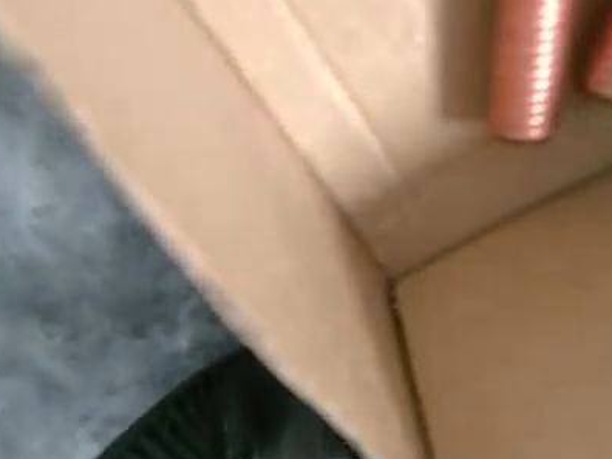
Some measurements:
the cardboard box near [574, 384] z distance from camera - 7 cm
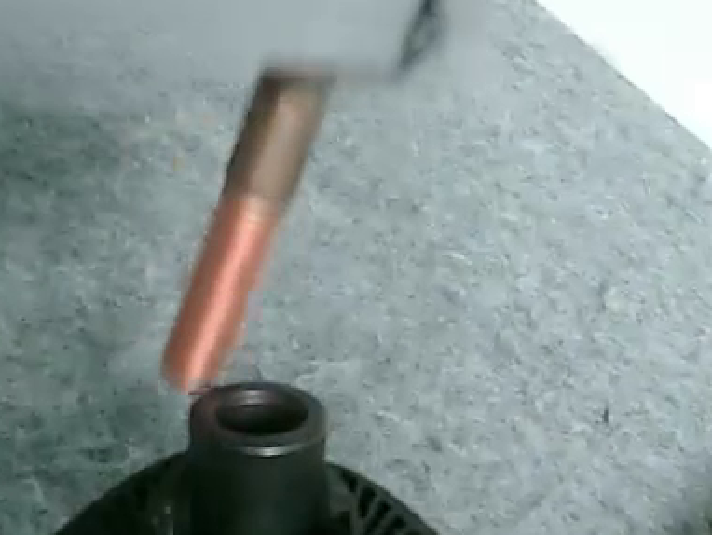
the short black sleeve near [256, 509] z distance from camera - 11 cm
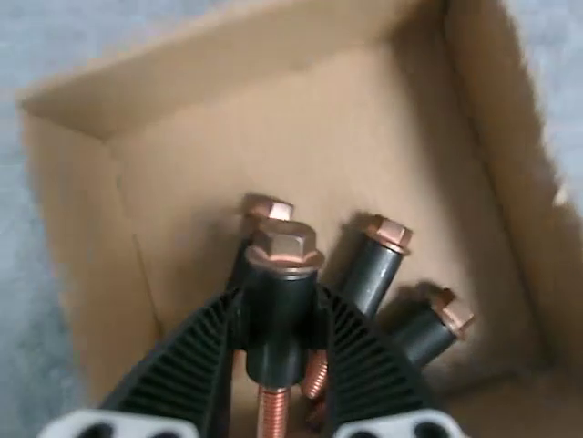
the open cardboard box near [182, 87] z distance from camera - 16 cm
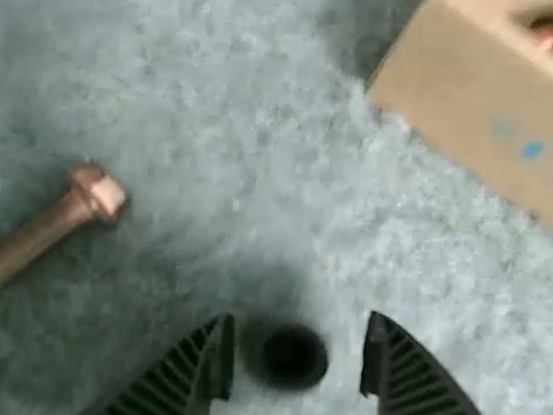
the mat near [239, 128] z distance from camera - 15 cm
